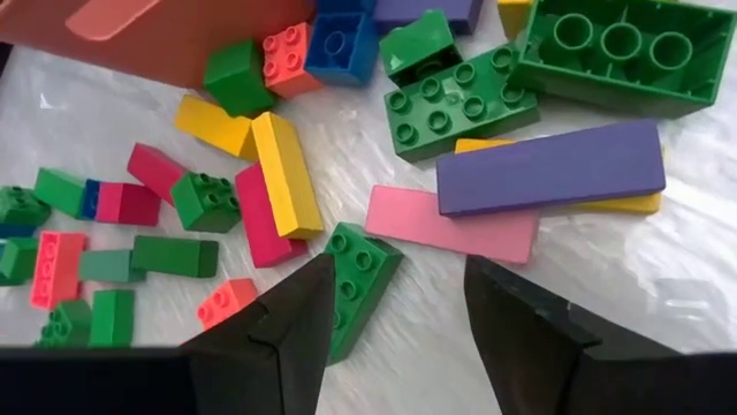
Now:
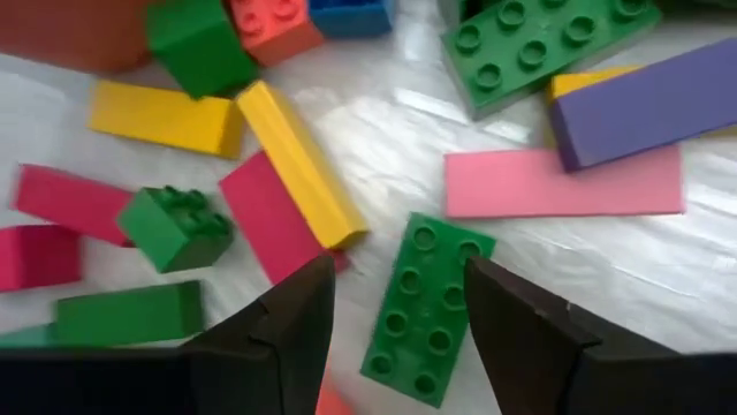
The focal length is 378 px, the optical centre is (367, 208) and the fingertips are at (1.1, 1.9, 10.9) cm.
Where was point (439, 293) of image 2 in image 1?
[340, 284]
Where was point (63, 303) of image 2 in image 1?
[139, 238]
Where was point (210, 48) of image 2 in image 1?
[239, 86]
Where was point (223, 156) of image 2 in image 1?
[244, 158]
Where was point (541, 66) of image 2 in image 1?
[444, 130]
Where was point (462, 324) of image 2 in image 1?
[351, 309]
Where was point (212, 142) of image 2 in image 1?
[237, 148]
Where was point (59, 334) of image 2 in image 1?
[133, 258]
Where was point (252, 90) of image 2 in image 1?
[261, 117]
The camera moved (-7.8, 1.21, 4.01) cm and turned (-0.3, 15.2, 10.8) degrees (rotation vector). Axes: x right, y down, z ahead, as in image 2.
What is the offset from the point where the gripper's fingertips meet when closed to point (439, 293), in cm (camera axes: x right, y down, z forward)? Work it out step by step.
In image 1: (340, 284)
Lens distortion: small
Corrected for the turn = (340, 284) rotated by (0.3, -15.2, -10.8) degrees = (251, 299)
Shift in x = 251 - 439 = -188 px
Pixels from centre = 251 - 367 = -116 px
Depth = (focal length * move right - pixels from centre * move ahead) / shift = (378 * (-7.8) - (-116) * 4.01) / (-188) = (-2948.4 - (-465.16)) / (-188) = -2483.24 / (-188) = 13.2 cm
Right of the camera = (x - centre x) * depth / focal length = (439 - 367) * 13.2 / 378 = 2.5 cm
Down from the camera = (y - centre y) * depth / focal length = (293 - 208) * 13.2 / 378 = 3.0 cm
From the fingertips = (right, down, depth) - fingertips = (2.5, 3.0, 13.2) - (1.1, 1.9, 10.9) = (1.4, 1.1, 2.3) cm
Between the fingers? no
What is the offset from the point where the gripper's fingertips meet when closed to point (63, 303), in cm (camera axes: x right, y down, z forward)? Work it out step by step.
In image 1: (139, 238)
Lens distortion: small
Corrected for the turn = (139, 238) rotated by (0.3, -15.2, -10.8) degrees = (-14, 306)
Shift in x = -14 - 63 = -77 px
Pixels from centre = -14 - 367 = -381 px
Depth = (focal length * move right - pixels from centre * move ahead) / shift = (378 * (-7.8) - (-381) * 4.01) / (-77) = (-2948.4 - (-1527.81)) / (-77) = -1420.59 / (-77) = 18.4 cm
Right of the camera: about -15.0 cm
Down from the camera: about 4.7 cm
From the fingertips = (right, down, depth) - fingertips = (-15.0, 4.7, 18.4) - (1.1, 1.9, 10.9) = (-16.1, 2.8, 7.5) cm
Between the fingers? no
